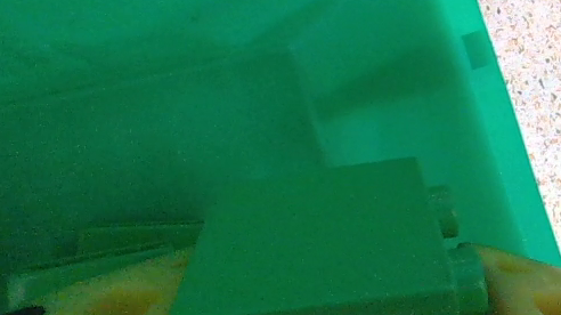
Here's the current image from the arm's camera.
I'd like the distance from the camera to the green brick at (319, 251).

2.6in

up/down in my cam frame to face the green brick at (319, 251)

up

